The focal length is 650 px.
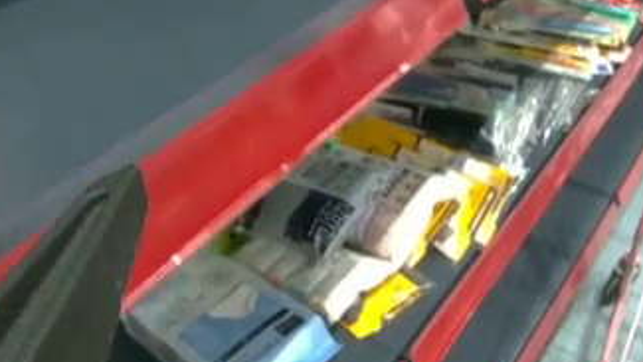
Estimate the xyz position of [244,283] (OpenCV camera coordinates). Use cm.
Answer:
(-8.3, 11.2, 69.7)

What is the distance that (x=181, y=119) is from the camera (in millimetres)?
253

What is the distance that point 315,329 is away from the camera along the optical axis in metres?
0.645

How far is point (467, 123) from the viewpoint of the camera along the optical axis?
87.8 cm

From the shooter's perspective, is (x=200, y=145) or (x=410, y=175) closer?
(x=200, y=145)

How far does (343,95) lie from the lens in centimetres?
31.9

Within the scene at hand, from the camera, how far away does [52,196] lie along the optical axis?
220mm

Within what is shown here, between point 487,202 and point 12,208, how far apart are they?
635 mm

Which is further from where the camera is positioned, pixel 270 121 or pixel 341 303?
pixel 341 303

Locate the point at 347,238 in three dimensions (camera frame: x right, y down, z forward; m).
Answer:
(0.030, 0.068, 0.748)

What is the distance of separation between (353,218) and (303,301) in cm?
10.7

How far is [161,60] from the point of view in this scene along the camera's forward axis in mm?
285

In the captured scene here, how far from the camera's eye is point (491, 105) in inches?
35.20

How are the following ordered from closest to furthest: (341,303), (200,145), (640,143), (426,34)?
(200,145), (426,34), (341,303), (640,143)

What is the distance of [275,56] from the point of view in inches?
11.35

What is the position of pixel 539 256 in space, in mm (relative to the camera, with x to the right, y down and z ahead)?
(416, 145, 1215)

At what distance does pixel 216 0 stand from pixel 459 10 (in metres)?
0.151

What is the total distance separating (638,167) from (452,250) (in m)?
0.877

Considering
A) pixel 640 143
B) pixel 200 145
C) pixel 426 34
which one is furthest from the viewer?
pixel 640 143

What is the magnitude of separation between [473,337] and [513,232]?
1.127 feet

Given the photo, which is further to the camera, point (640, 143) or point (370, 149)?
point (640, 143)

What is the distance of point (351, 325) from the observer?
68.2 centimetres

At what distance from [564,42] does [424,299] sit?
0.576 m
